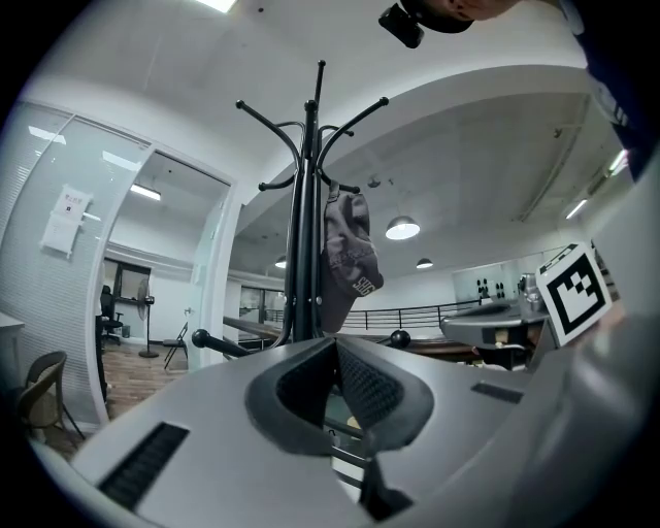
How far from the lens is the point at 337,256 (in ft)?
0.776

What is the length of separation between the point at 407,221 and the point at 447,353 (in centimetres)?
207.0

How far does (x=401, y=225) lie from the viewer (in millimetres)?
2103

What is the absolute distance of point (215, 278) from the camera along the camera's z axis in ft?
3.799

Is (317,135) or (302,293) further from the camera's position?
(317,135)

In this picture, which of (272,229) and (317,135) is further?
(272,229)

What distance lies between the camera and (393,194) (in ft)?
9.816

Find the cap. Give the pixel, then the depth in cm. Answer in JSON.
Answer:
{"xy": [345, 256], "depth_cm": 23.6}

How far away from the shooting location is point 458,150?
1869mm

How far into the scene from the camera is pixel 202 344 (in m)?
0.133

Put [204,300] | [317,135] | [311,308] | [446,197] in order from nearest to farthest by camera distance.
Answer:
[311,308] → [317,135] → [204,300] → [446,197]

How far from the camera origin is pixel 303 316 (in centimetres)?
20.6

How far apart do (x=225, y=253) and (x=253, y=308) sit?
4.023 meters

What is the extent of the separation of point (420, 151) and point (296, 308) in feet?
9.938

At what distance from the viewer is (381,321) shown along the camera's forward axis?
5.865 meters

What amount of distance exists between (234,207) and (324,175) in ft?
4.897

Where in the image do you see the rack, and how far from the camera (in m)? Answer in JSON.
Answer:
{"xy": [304, 217], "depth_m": 0.247}

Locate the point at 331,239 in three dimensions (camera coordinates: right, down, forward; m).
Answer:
(0.000, -0.037, 0.243)

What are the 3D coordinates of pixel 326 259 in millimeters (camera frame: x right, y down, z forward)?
(-8, -6, 241)
